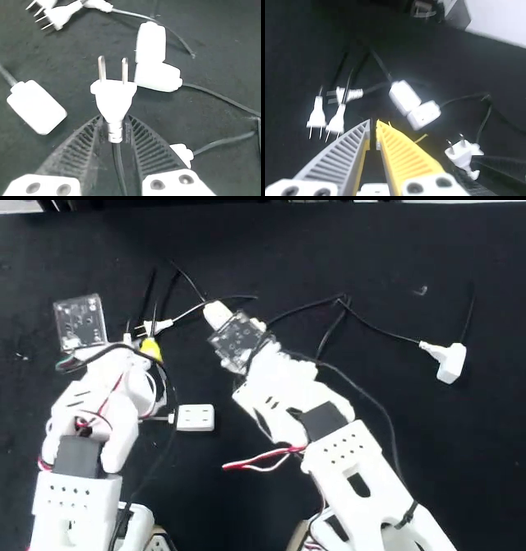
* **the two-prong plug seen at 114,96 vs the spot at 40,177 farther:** the two-prong plug seen at 114,96
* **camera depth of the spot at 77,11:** 23.4 centimetres
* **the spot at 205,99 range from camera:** 24.4 centimetres
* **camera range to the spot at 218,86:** 25.3 centimetres
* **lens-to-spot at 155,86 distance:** 22.1 centimetres
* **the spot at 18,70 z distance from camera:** 20.3 centimetres
